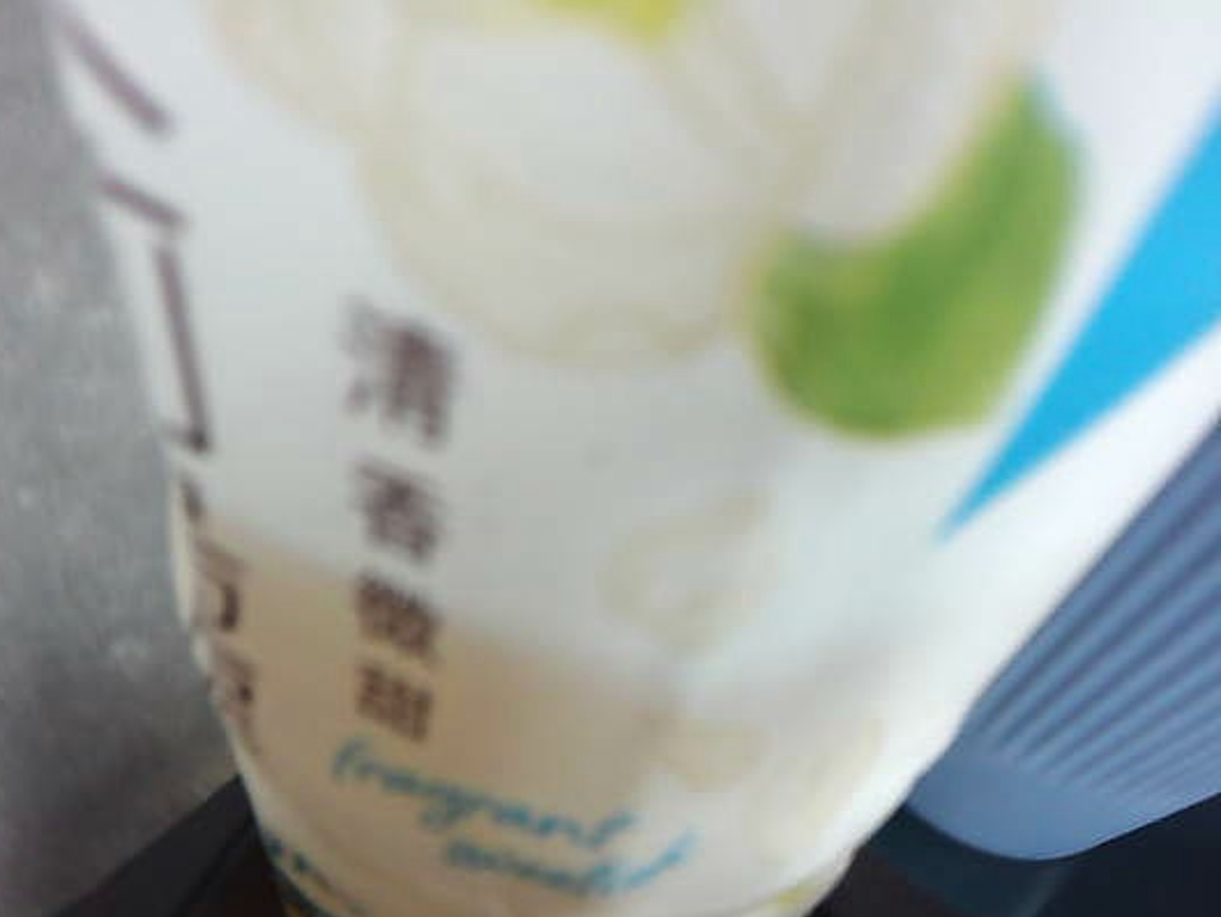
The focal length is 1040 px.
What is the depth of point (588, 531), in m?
0.05
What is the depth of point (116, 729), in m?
0.18
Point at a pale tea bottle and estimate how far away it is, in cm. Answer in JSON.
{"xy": [602, 491], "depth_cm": 4.7}
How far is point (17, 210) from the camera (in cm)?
26.5
